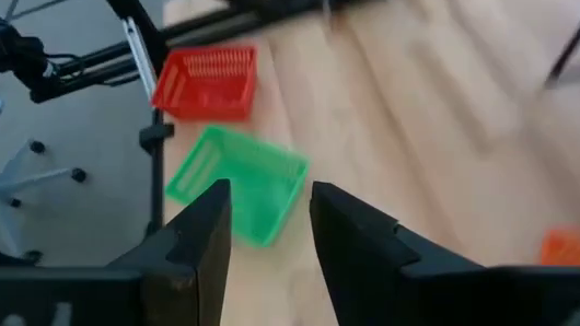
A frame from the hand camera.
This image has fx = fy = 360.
Are the gripper fingertips closer than 0.5 meters to the green basket seen at column 264, row 171?
Answer: yes
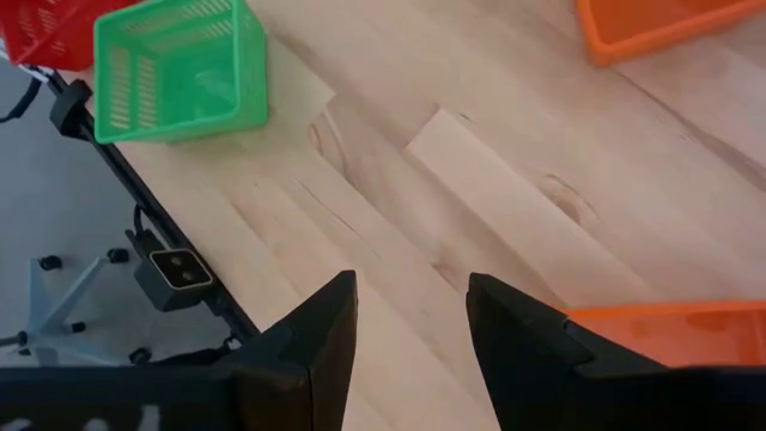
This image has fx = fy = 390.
Are the gripper fingertips closer than 0.2 meters to the green basket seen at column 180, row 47?
Answer: no
